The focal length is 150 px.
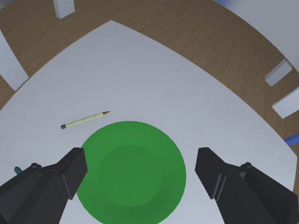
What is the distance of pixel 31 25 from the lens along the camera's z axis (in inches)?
52.77

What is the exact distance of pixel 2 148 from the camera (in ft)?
0.86

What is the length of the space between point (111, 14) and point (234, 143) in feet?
6.73

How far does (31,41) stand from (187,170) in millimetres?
2019

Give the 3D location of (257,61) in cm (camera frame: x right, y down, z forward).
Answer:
(184.1, -84.9, 192.5)

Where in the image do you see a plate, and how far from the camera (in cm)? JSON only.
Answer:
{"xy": [131, 174], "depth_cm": 32.4}

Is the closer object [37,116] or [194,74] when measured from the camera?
[37,116]

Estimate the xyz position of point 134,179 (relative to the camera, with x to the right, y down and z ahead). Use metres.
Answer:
(-0.034, 0.159, 0.321)

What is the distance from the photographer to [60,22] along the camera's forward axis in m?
1.42

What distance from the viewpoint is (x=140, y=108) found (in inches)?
16.00

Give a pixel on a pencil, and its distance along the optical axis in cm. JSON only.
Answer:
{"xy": [83, 119], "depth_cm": 35.0}

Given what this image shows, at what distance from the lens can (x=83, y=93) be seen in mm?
391

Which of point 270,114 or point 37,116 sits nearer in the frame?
point 37,116

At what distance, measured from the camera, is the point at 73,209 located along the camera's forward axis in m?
0.26

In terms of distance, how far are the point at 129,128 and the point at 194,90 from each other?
261 mm

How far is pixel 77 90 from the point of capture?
1.279 feet

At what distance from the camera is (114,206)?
0.28m

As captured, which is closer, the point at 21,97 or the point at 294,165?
the point at 21,97

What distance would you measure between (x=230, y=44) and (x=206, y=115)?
6.900ft
